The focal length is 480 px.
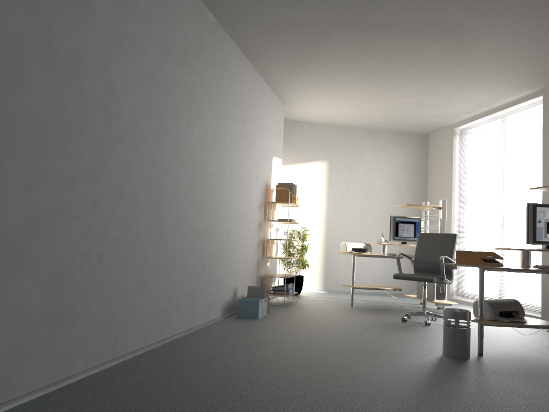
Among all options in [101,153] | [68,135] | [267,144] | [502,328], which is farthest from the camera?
[267,144]

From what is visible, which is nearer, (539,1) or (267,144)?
(539,1)

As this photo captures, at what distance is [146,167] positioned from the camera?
3.46 metres

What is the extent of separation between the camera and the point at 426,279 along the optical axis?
5234mm

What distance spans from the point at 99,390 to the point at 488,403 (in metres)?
2.16

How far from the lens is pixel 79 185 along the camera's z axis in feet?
8.99

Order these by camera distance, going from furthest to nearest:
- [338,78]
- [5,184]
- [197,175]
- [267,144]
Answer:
1. [267,144]
2. [338,78]
3. [197,175]
4. [5,184]

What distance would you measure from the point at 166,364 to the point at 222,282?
6.27ft

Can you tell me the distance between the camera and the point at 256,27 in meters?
4.79

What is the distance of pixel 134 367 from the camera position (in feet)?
9.99

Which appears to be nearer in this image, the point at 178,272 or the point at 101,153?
the point at 101,153

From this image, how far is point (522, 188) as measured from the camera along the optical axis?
657 centimetres

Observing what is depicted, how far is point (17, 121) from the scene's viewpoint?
2.28 metres

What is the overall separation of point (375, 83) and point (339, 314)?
9.94 feet

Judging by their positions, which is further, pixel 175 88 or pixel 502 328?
pixel 502 328

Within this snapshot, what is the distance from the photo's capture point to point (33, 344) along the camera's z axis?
7.95 feet

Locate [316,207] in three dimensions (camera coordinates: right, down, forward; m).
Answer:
(0.74, 0.02, 8.40)

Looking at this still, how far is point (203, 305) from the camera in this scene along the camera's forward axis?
15.0 feet

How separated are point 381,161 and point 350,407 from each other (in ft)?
22.0

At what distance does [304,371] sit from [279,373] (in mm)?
187

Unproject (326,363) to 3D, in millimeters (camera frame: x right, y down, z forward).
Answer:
(369, 1123, 3392)

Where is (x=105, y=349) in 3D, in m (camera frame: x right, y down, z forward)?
(-1.08, 0.91, 3.03)

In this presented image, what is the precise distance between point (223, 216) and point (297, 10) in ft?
7.07
